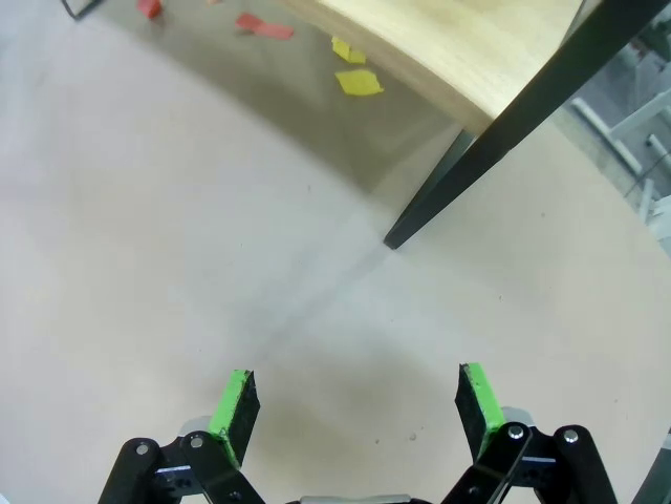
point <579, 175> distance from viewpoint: 261 millimeters.
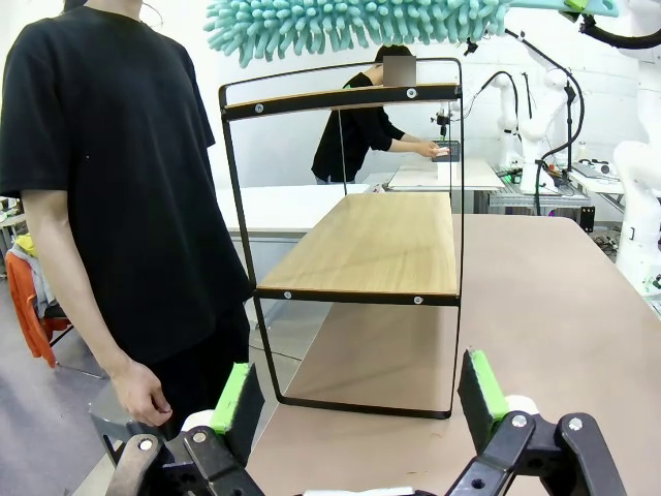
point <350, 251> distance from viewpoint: 432 millimeters.
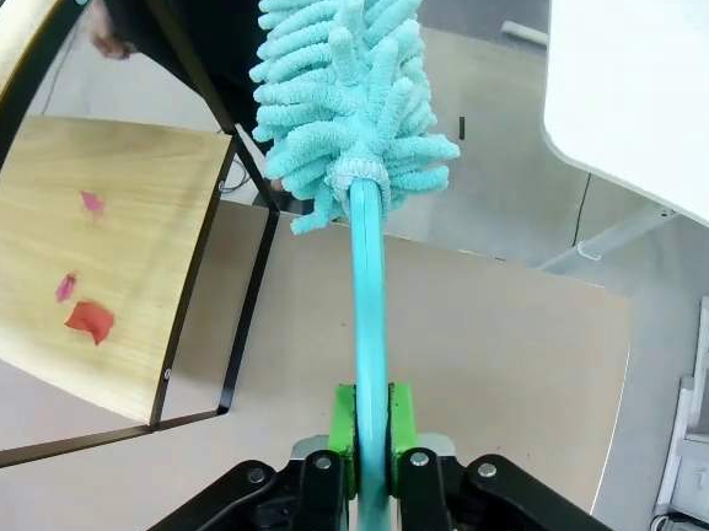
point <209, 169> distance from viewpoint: 285 millimeters.
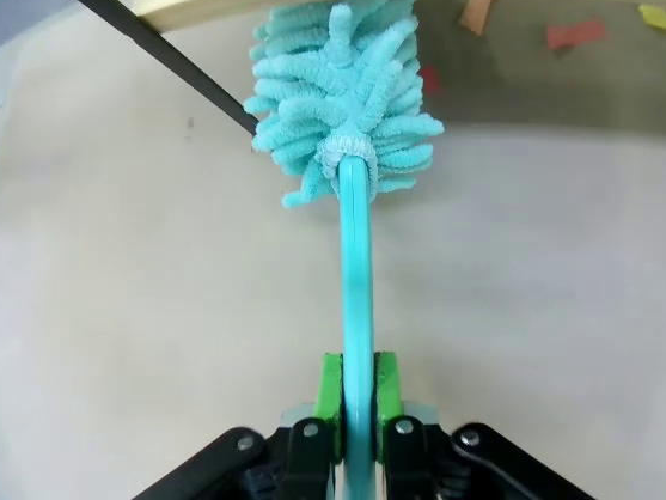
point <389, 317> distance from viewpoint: 249 millimeters.
